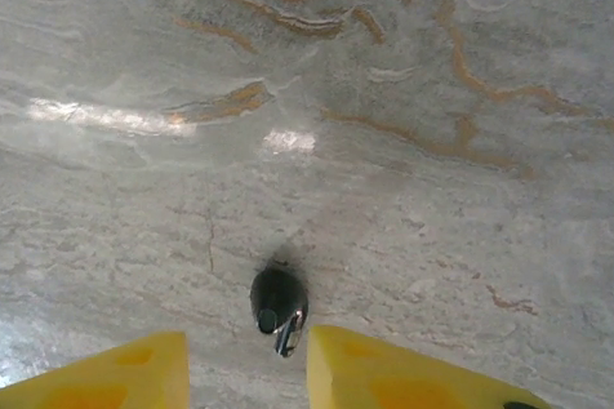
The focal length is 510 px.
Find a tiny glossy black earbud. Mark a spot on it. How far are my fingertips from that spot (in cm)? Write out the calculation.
Where the fingertips would meet: at (249, 352), depth ≈ 9.4 cm
Tiny glossy black earbud: at (280, 302), depth ≈ 12.6 cm
Forward = object depth - fingertip depth = 12.6 - 9.4 = 3.2 cm
Right of the fingertips ≈ 0.8 cm
Down from the fingertips ≈ 0.0 cm
Distance = √(forward² + right² + down²) = √(3.2² + 0.8² + 0.0²) = 3.3 cm
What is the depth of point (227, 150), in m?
0.12
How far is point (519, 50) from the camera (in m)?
0.10
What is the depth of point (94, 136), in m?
0.12
